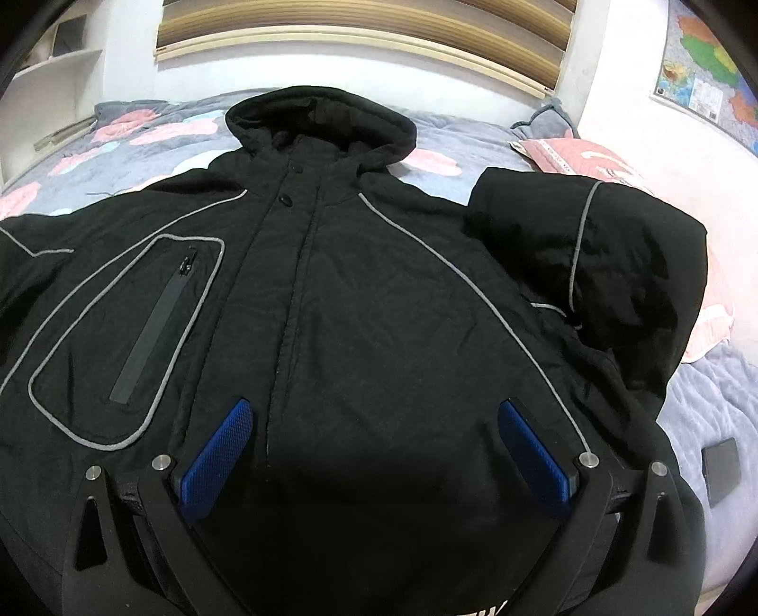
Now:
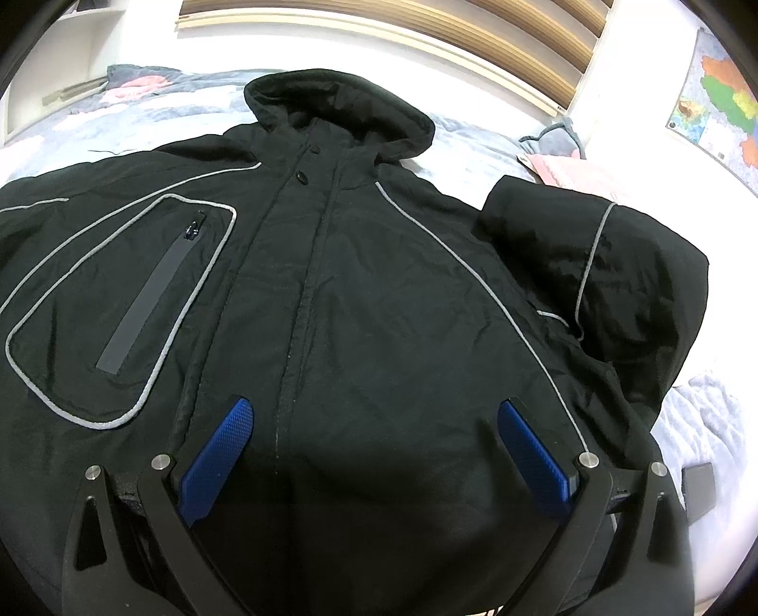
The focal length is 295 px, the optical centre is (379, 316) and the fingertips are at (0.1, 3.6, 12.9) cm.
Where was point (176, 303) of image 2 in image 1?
[175, 335]
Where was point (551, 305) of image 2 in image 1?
[546, 295]
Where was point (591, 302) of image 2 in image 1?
[583, 289]
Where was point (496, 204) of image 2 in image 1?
[480, 200]
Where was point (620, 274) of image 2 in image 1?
[609, 257]
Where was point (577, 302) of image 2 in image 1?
[569, 290]
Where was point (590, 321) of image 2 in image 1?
[584, 309]
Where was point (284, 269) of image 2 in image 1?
[270, 293]
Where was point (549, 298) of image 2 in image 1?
[543, 289]
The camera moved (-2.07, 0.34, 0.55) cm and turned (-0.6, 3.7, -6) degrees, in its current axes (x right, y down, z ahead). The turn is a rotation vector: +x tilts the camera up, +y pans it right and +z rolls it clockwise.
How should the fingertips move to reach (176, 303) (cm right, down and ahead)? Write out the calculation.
Same point in image 1: (175, 335)
Lens distortion: too large to triangulate
Estimated depth ≈ 12.1 cm
Right of the camera ≈ -10.0 cm
Down from the camera ≈ -0.6 cm
Offset = (right, down, depth) − fingertips = (-10.0, -0.6, 12.1) − (0.1, 3.6, 12.9) = (-10.1, -4.2, -0.8) cm
Between the fingers? no
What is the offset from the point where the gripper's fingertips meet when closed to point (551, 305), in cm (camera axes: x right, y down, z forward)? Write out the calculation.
Same point in image 1: (546, 295)
Lens distortion: too large to triangulate
Estimated depth ≈ 20.8 cm
Right of the camera ≈ 13.9 cm
Down from the camera ≈ -0.9 cm
Offset = (right, down, depth) − fingertips = (13.9, -0.9, 20.8) − (0.1, 3.6, 12.9) = (13.8, -4.5, 7.9) cm
Between the fingers? no
